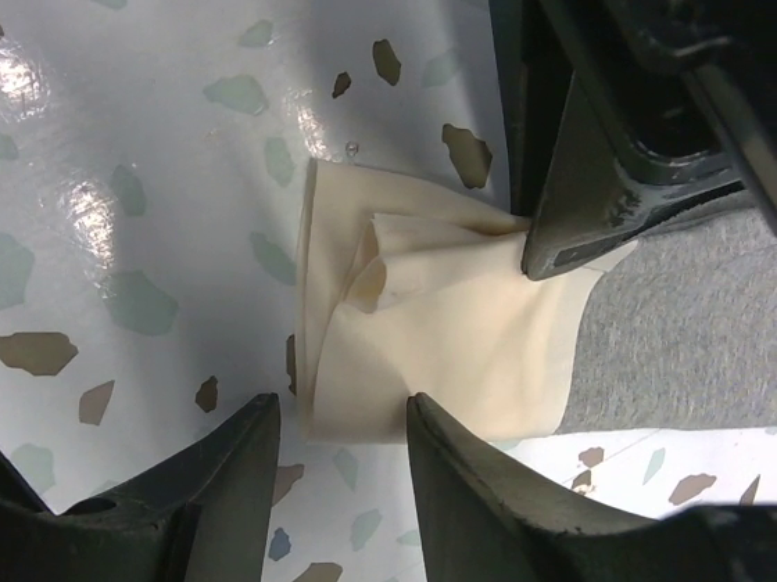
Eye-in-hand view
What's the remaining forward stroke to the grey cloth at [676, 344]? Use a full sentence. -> The fingertips would draw even with the grey cloth after a forward move of 23 millimeters.
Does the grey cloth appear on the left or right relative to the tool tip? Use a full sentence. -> The grey cloth is positioned to the gripper's right.
